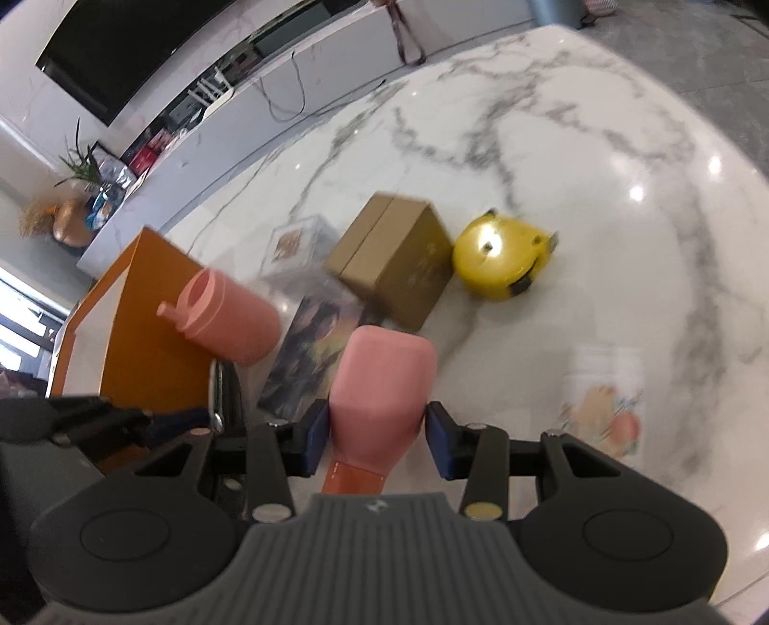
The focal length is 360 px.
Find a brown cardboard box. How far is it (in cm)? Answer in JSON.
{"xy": [393, 255], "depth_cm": 18.1}
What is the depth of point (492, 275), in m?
0.193
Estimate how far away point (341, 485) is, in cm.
13.6
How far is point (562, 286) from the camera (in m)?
0.189
